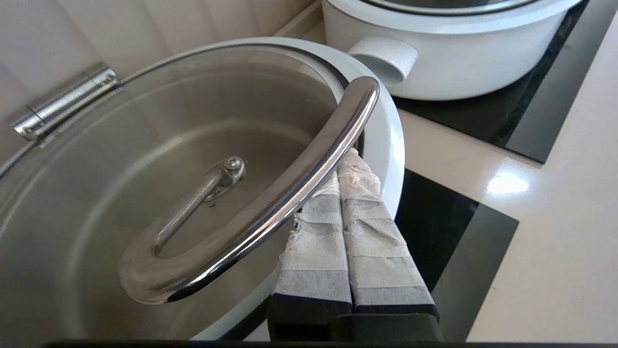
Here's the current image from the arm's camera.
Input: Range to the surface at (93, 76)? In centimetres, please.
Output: roughly 35 cm
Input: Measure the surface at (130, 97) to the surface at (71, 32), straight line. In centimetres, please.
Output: roughly 9 cm
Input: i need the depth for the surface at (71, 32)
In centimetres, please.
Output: roughly 34 cm
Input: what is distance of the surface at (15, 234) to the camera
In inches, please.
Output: roughly 11 in
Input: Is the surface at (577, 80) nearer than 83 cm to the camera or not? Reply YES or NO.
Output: YES
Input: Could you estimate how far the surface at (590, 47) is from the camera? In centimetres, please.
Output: roughly 46 cm
